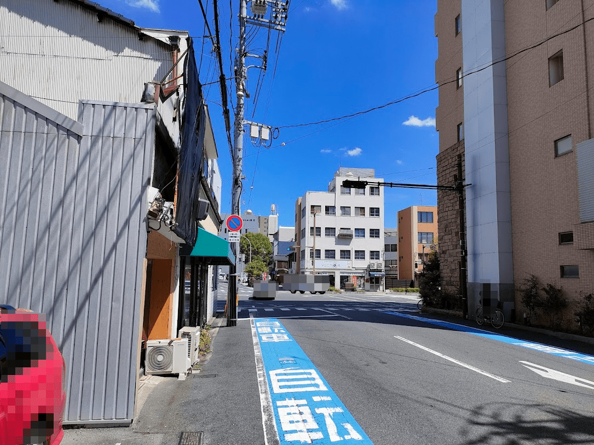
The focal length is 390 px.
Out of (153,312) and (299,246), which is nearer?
(153,312)

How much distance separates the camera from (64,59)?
8391mm

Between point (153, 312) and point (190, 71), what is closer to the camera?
point (190, 71)

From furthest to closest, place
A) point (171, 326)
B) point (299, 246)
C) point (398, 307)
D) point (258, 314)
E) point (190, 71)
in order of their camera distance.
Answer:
point (299, 246), point (398, 307), point (258, 314), point (171, 326), point (190, 71)

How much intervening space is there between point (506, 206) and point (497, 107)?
4.60m

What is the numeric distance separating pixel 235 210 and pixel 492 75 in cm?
1349

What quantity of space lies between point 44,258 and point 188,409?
2.95m

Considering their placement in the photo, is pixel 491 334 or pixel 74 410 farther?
pixel 491 334

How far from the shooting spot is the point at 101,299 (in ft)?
17.1

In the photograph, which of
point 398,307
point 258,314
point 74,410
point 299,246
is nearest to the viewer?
point 74,410

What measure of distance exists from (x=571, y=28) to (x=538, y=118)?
3299 mm

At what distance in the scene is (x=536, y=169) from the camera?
52.3 feet

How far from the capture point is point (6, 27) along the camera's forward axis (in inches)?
327

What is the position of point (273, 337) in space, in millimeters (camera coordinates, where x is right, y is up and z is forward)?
(-759, -3698, 12633)

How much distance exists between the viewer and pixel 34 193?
5184 millimetres

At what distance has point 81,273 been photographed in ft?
17.1

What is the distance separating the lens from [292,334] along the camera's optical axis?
12961 mm

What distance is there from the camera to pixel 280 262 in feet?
248

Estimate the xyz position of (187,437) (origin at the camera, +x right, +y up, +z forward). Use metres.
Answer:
(-1.35, -2.64, 4.82)

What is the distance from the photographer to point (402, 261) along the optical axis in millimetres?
62562

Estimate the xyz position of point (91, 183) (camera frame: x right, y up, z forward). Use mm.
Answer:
(-2818, 536, 5363)

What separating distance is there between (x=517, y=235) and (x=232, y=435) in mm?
16111

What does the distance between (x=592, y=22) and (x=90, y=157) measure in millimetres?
16372
